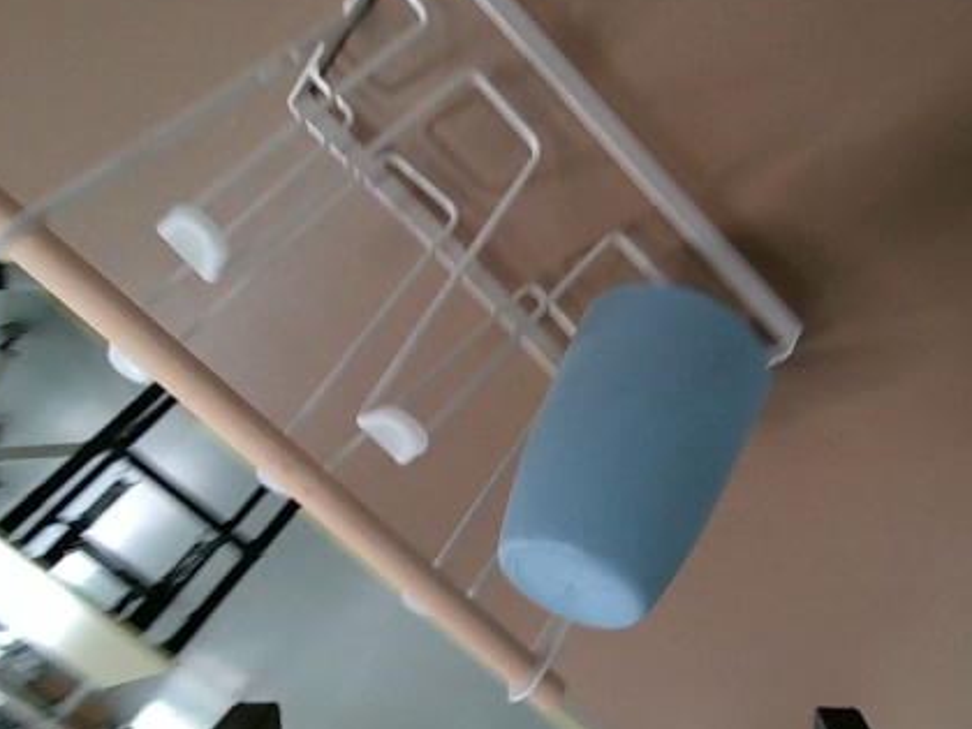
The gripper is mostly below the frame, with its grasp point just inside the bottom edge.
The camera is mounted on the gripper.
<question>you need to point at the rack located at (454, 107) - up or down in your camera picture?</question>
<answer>Up.</answer>
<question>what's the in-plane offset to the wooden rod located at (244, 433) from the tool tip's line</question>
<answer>Left 106 millimetres; up 35 millimetres.</answer>
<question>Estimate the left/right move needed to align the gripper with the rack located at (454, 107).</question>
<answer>Left 56 millimetres.</answer>
